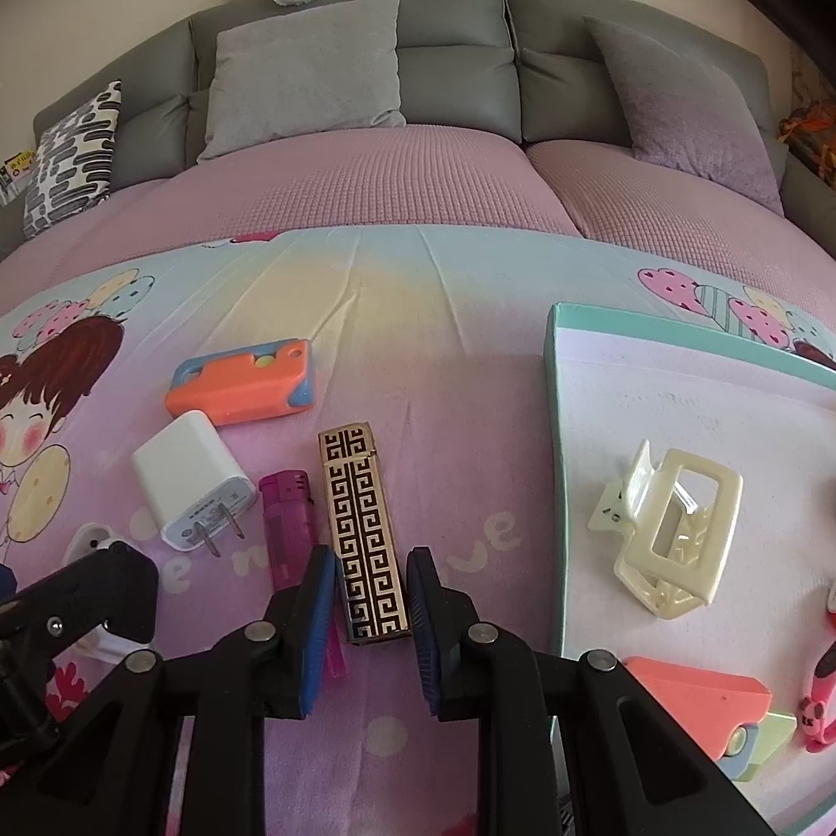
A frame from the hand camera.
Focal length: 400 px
<question>Suppose the image is cut down the middle and the two halves trade places. Would the part of the tray at 559,411 then sit in the left-hand half?</question>
<answer>Yes.</answer>
<question>If the gripper is at the image centre, which way, left or right, must it move in the image to get away from the white plug charger?</question>
<answer>Right.</answer>
